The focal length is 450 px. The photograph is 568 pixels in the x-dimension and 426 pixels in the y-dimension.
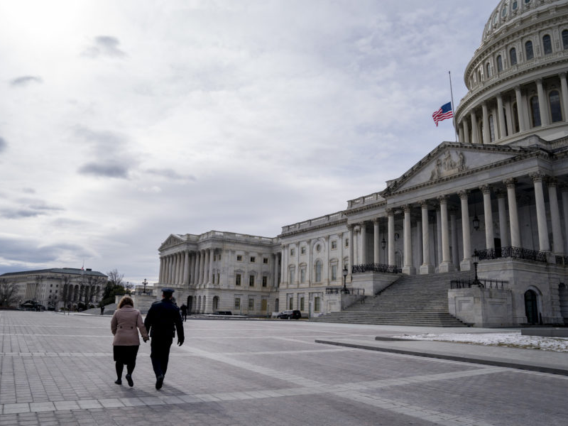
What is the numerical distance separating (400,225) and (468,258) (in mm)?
17620

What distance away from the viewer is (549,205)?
135 feet

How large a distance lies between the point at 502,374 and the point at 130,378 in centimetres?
827

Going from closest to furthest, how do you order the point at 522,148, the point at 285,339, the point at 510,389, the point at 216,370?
the point at 510,389 < the point at 216,370 < the point at 285,339 < the point at 522,148

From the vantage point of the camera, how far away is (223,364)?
11.4 meters

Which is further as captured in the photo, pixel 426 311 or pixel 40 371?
pixel 426 311

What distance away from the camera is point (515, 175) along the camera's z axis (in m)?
39.3

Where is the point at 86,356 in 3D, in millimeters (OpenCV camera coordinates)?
(-5425, 3949, 12558)

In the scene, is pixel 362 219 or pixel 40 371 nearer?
pixel 40 371

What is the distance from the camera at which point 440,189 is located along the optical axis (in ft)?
150

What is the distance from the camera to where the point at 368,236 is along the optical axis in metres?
62.5

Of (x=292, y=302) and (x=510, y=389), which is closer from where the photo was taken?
(x=510, y=389)

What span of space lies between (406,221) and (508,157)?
12.5 meters

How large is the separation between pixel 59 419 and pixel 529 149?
134 feet

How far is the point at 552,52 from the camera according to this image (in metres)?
54.5

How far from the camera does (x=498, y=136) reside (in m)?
57.4

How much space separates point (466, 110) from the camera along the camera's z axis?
6331 cm

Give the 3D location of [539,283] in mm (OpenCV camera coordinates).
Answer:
(19385, 5368, 34074)

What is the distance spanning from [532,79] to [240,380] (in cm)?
5728

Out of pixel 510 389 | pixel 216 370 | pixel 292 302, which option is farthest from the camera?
pixel 292 302

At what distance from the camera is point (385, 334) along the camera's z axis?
23045 mm

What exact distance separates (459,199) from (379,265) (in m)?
11.0

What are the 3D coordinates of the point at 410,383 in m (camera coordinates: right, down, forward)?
(2.58, 3.48, 9.22)
